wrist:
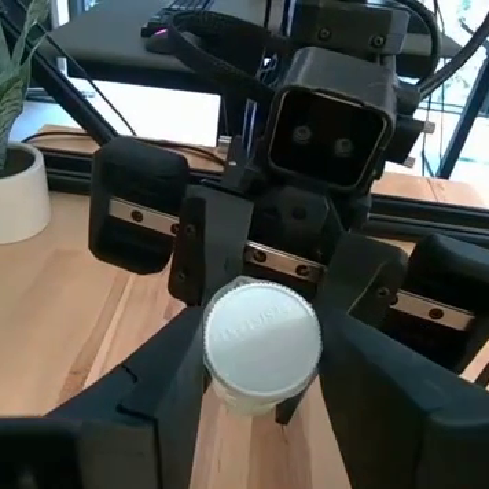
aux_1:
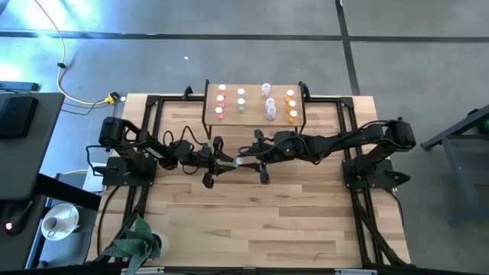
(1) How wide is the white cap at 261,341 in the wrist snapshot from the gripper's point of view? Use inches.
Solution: Best guess: 1 inch.
